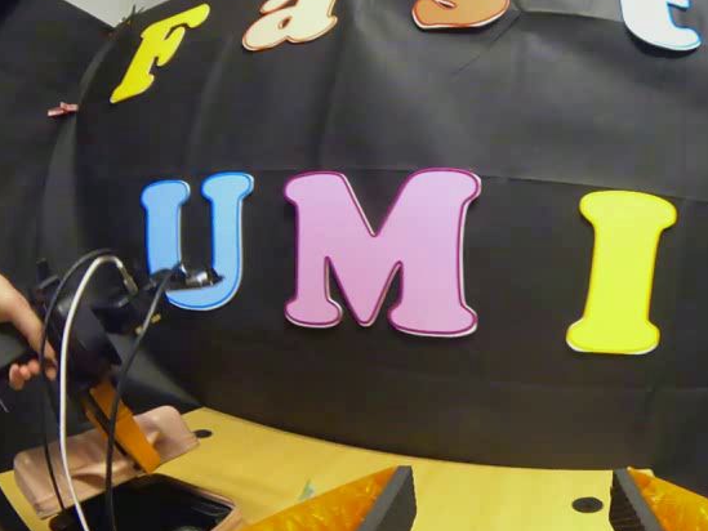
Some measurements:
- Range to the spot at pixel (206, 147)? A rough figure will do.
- Approx. 0.84 metres.
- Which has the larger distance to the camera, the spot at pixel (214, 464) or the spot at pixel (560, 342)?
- The spot at pixel (214, 464).
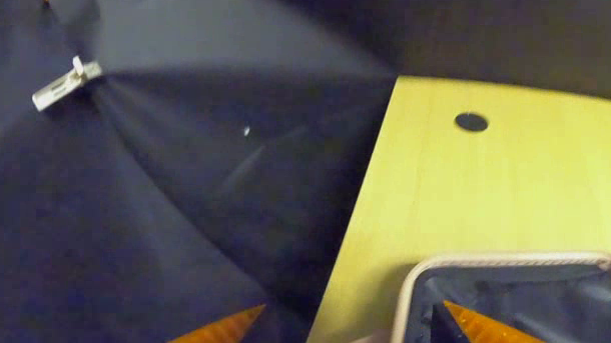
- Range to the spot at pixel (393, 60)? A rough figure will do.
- Approx. 0.52 metres.
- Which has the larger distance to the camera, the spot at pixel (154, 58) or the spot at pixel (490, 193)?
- The spot at pixel (154, 58).
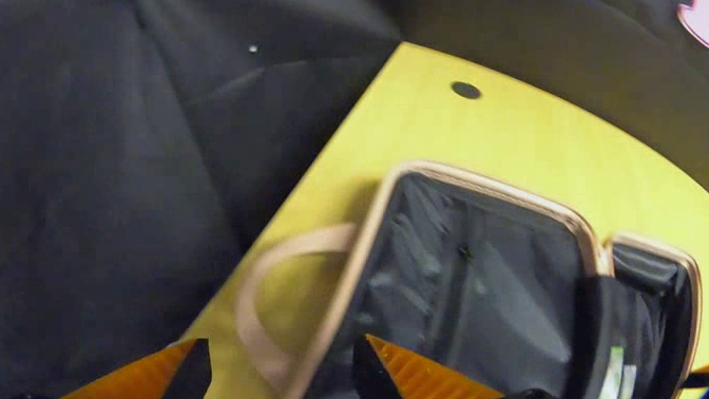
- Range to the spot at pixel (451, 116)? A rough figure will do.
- Approx. 0.47 metres.
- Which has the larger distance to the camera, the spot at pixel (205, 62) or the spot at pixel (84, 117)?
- The spot at pixel (205, 62).
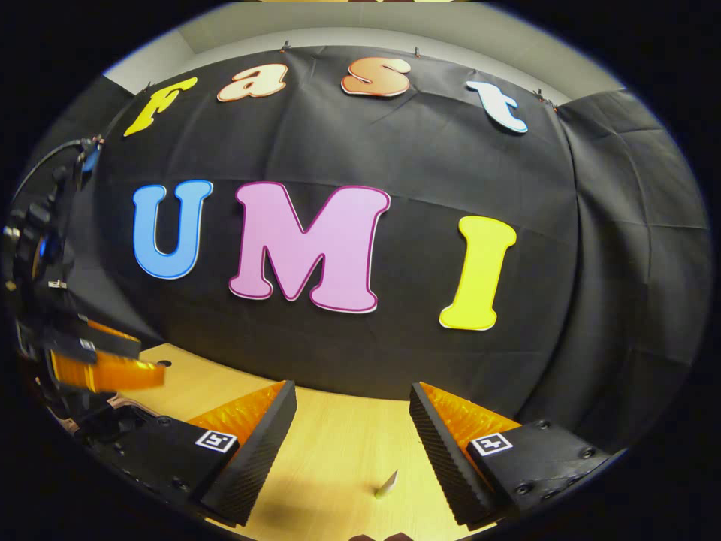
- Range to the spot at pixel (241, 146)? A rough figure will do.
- Approx. 0.49 metres.
